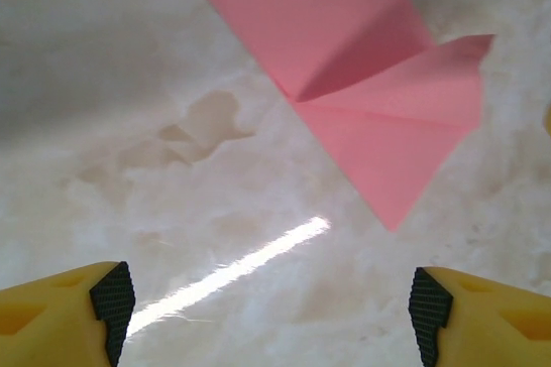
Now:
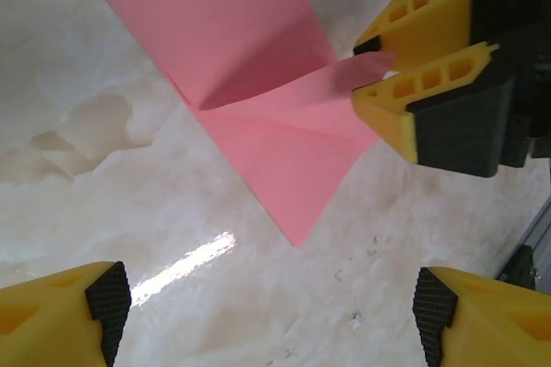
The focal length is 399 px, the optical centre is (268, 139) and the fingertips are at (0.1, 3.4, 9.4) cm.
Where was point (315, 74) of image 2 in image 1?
[411, 60]
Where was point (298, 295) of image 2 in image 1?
[392, 277]
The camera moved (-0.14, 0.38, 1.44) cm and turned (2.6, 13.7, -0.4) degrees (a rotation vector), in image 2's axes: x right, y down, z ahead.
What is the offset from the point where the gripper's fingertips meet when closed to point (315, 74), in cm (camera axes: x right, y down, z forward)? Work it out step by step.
In image 1: (411, 60)
Lens distortion: small
Without the rotation = (411, 60) rotated by (-2.6, -13.7, 0.4) degrees = (310, 83)
Shift in y = 83 − 74 = 9 px, too small to triangulate
Depth by eye ≈ 20.3 cm
Right of the camera = (x − centre x) × depth ÷ focal length = (315 − 268) × 20.3 ÷ 399 = 2.4 cm
Down from the camera = (y − centre y) × depth ÷ focal length = (74 − 139) × 20.3 ÷ 399 = -3.3 cm
Offset = (right, down, depth) − fingertips = (2.4, -3.3, 20.3) − (0.1, 3.4, 9.4) = (2.3, -6.7, 10.9) cm
Between the fingers? no
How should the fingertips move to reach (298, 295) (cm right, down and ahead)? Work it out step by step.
In image 1: (392, 277)
Lens distortion: small
Without the rotation = (392, 277) rotated by (-2.6, -13.7, 0.4) degrees = (293, 292)
Shift in x = 293 − 298 = -5 px, too small to triangulate
Depth by eye ≈ 23.6 cm
Right of the camera = (x − centre x) × depth ÷ focal length = (298 − 268) × 23.6 ÷ 399 = 1.8 cm
Down from the camera = (y − centre y) × depth ÷ focal length = (295 − 139) × 23.6 ÷ 399 = 9.2 cm
Offset = (right, down, depth) − fingertips = (1.8, 9.2, 23.6) − (0.1, 3.4, 9.4) = (1.7, 5.8, 14.2) cm
Between the fingers? no
